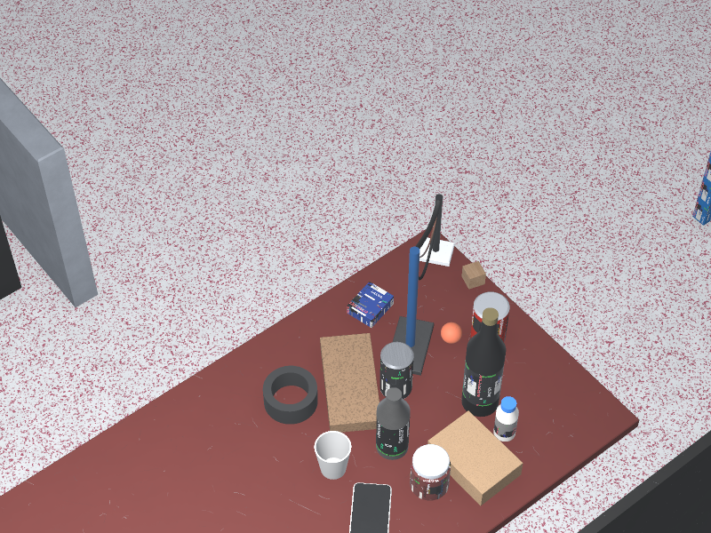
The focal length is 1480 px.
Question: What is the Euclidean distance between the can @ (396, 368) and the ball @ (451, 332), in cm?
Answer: 20 centimeters.

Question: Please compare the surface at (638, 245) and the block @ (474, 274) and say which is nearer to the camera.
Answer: The block @ (474, 274).

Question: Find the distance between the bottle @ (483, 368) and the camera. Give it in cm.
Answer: 285 centimeters.

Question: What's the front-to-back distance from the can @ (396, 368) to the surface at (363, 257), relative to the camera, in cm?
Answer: 110 centimeters.

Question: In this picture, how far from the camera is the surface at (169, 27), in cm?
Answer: 457 centimeters.

